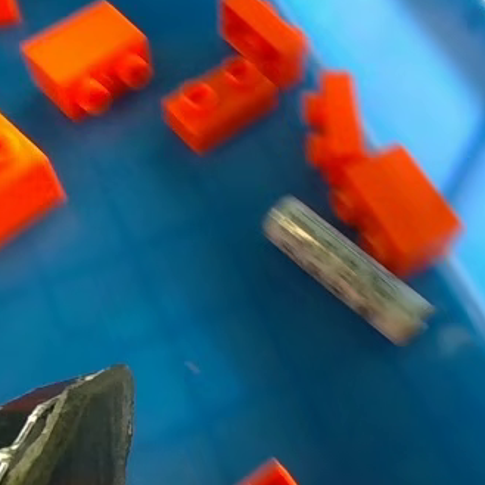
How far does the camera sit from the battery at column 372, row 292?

Around 143 mm.

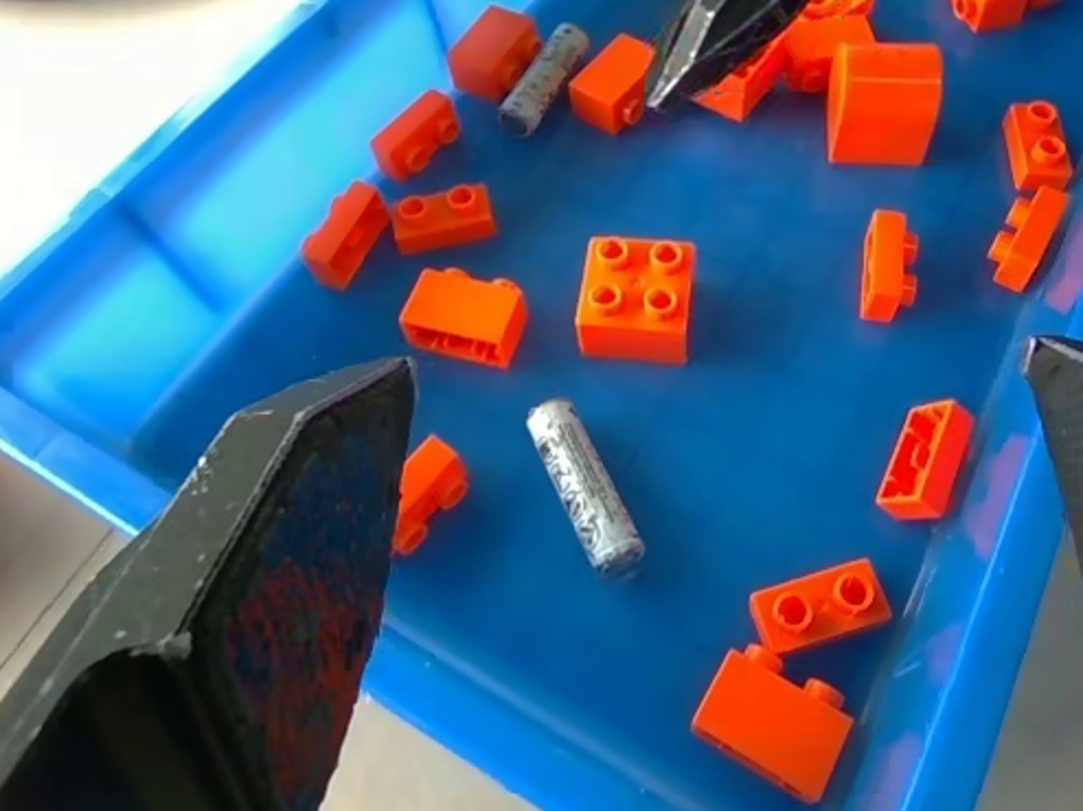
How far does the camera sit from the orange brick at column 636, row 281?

Around 236 mm.

